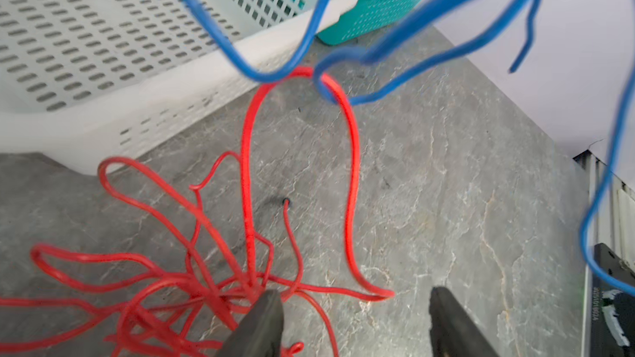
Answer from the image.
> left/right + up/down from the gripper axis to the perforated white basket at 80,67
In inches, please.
Left: 7.8 in / up: 1.4 in.
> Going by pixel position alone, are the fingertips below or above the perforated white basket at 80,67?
Below.
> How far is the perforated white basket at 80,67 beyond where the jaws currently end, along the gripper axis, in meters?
Approximately 0.157 m.
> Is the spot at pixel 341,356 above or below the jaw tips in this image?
Below.
